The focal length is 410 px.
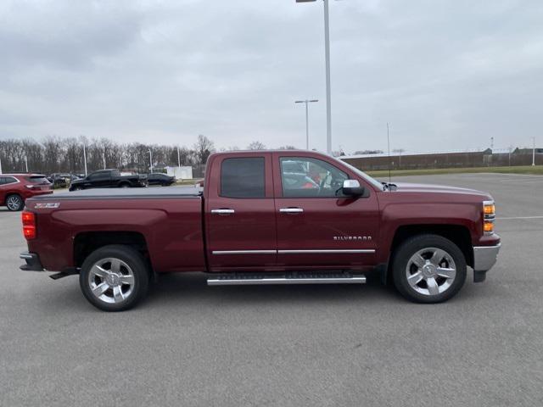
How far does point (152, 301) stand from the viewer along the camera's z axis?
5.07 m

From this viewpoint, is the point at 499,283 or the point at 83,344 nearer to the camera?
the point at 83,344

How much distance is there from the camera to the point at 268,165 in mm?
4805

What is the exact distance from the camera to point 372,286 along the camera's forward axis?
547cm

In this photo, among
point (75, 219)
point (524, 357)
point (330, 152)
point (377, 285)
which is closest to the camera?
point (524, 357)

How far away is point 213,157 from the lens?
4.93m

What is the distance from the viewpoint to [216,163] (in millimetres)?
4871

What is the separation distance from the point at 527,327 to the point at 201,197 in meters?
3.64

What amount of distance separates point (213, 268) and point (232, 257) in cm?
30

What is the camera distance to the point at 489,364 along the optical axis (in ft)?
11.0

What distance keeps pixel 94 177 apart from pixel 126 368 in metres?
27.9

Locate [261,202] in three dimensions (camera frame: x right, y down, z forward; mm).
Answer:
(-111, -14, 4656)

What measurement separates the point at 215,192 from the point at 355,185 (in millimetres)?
1580

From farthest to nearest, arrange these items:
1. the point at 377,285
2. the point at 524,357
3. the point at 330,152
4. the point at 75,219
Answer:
the point at 330,152
the point at 377,285
the point at 75,219
the point at 524,357

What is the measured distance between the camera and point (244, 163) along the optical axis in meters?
4.84

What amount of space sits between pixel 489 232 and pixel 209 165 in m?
3.36

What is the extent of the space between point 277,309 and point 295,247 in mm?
747

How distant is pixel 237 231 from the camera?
4645 millimetres

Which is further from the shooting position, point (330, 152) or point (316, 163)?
point (330, 152)

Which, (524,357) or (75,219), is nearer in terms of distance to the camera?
(524,357)

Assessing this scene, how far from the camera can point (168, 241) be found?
4676 mm

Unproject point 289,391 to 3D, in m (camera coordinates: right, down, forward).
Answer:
(0.14, 1.39, 3.03)

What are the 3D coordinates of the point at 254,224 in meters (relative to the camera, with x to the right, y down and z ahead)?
(-0.19, 0.24, 4.63)
